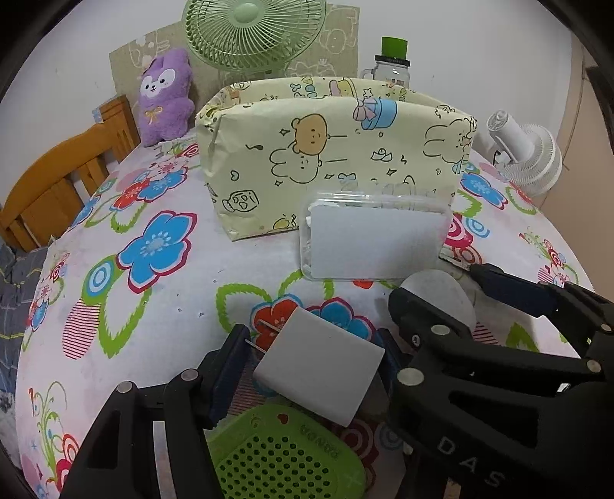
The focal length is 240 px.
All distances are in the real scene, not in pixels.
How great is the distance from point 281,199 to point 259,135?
4.7cm

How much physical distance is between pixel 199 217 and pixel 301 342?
0.524 ft

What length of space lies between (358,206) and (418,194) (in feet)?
0.294

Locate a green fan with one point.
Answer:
(253, 30)

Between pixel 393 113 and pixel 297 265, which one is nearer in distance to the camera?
pixel 393 113

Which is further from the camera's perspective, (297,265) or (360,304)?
(297,265)

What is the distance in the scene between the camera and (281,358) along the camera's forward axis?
0.303 ft

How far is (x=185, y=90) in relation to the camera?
0.329 metres

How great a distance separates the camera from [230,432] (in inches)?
3.41

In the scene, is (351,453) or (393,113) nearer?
(351,453)

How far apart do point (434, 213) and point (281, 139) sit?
91mm

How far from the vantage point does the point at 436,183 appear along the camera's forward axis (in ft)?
0.529

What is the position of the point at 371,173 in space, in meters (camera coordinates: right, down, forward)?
(0.041, -0.063, 0.144)

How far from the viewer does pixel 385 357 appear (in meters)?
0.092

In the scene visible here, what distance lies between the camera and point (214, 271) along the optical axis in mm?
157

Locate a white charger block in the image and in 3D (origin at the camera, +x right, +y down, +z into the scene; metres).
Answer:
(318, 368), at (0.004, 0.041, 0.090)

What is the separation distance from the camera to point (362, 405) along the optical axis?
0.102 m

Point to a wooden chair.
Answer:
(57, 184)

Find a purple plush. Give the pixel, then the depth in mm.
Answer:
(165, 96), 305 mm

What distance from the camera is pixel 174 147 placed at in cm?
33.5

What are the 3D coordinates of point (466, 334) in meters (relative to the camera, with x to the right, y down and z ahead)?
(0.058, 0.024, 0.070)
